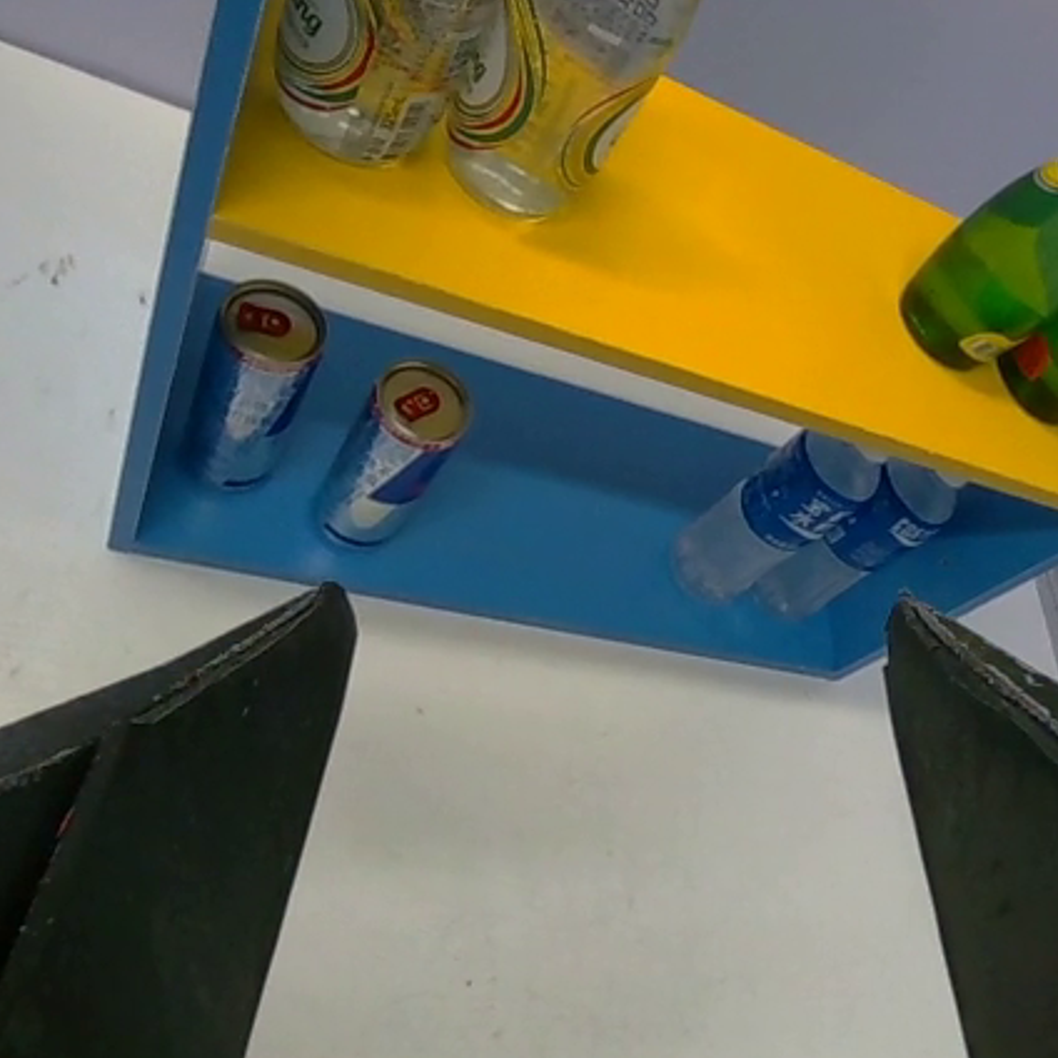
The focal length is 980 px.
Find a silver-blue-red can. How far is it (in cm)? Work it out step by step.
Location: (412, 422)
Opposite edges: (354, 429), (430, 481)
Size in pixels = sqrt((430 - 354)^2 + (481 - 429)^2) = 92 px
Physical size: about 4.8 cm
Depth = focal length * physical size / size in pixels = 980 * 4.8 / 92 = 51.1 cm
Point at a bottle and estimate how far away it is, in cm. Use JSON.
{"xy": [1044, 235], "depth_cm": 46.0}
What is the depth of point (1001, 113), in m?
0.739
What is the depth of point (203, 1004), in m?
0.103
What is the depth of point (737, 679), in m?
0.706
